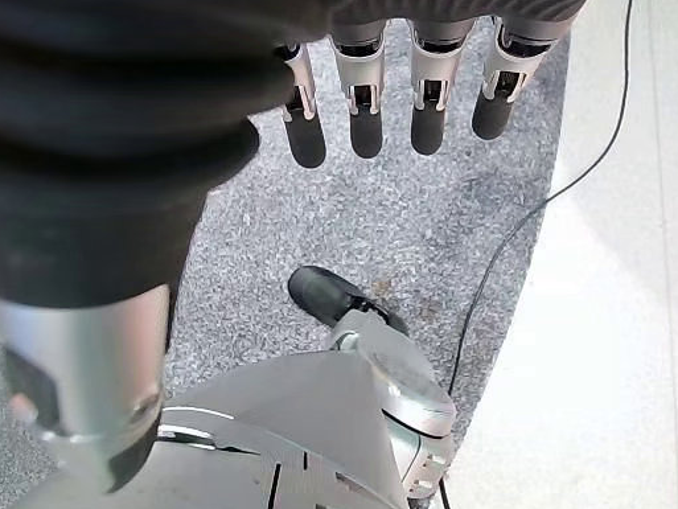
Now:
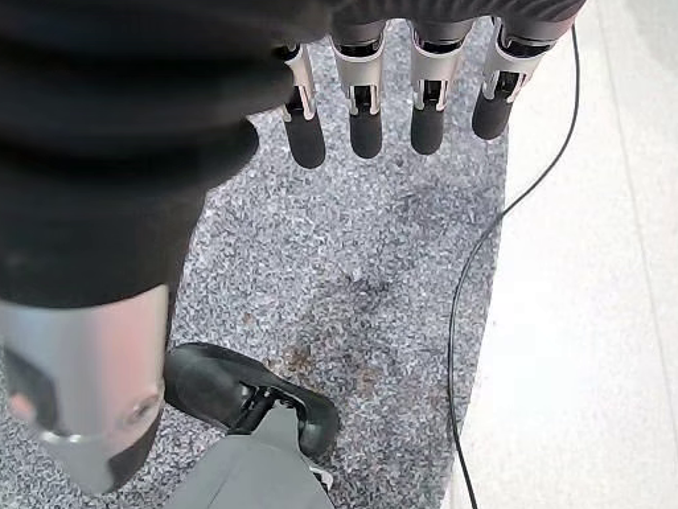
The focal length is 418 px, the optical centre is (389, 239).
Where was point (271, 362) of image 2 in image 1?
[363, 288]
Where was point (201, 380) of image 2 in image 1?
[319, 289]
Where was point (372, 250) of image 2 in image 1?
[441, 217]
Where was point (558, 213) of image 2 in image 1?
[594, 203]
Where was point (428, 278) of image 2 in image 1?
[483, 242]
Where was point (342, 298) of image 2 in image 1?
[417, 249]
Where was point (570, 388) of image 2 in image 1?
[588, 340]
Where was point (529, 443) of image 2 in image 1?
[549, 376]
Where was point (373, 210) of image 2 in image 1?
[444, 188]
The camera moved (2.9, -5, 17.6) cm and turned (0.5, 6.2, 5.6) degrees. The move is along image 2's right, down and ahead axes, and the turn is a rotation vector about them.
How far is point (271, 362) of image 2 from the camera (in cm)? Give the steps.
Match in image 1: (363, 288)
Lens distortion: small
Corrected for the turn = (363, 288) rotated by (-0.5, -6.2, -5.6) degrees = (322, 297)
Disparity in y = 297 − 362 = -65 px
Pixels from centre = 297 − 239 = 58 px
Depth = (focal length × move down − pixels from centre × move ahead) ÷ disparity = (418 × (-5) − 58 × 17.6) ÷ (-65) = (-2090 − 1020.8) ÷ (-65) = -3110.8 ÷ (-65) = 47.9 cm
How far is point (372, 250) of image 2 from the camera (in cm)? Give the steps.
Match in image 1: (441, 217)
Lens distortion: small
Corrected for the turn = (441, 217) rotated by (-0.5, -6.2, -5.6) degrees = (393, 218)
Disparity in y = 218 − 250 = -32 px
Pixels from centre = 218 − 239 = -21 px
Depth = (focal length × move down − pixels from centre × move ahead) ÷ disparity = (418 × (-5) − (-21) × 17.6) ÷ (-32) = (-2090 − (-369.6)) ÷ (-32) = -1720.4 ÷ (-32) = 53.8 cm
